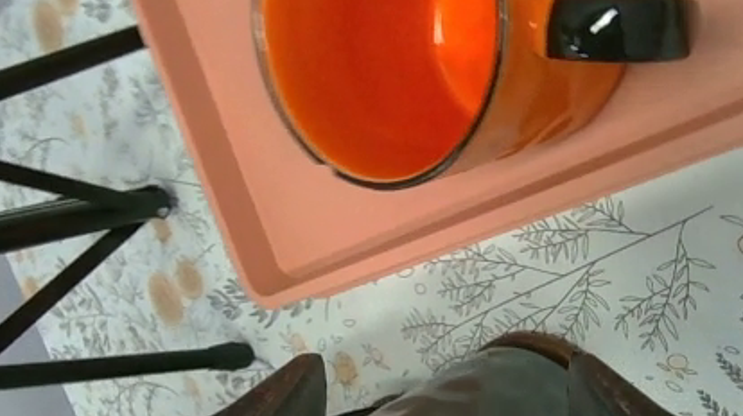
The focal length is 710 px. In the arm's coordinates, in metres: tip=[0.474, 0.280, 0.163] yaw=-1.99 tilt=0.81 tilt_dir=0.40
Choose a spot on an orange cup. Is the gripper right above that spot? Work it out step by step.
Orange cup: pixel (449, 20)
Spot straight below the gripper: (692, 226)
Error right in the image: about -0.086 m
Error up in the image: about 0.070 m
Image right, in the arm's axes = (cos(yaw), sin(yaw)) = (cos(-1.99), sin(-1.99)) = (-0.407, -0.913)
Image up, in the arm's axes = (-sin(yaw), cos(yaw)) = (0.913, -0.407)
Move = error right * image right + error up * image up = -0.086 * (-0.407, -0.913) + 0.070 * (0.913, -0.407) = (0.099, 0.050) m
Target = tip + move = (0.474, 0.280) + (0.099, 0.050) = (0.573, 0.330) m
Distance to move = sqrt(0.099^2 + 0.050^2) = 0.111 m
Lined up (within 0.02 m)? 0.111 >= 0.02, so no
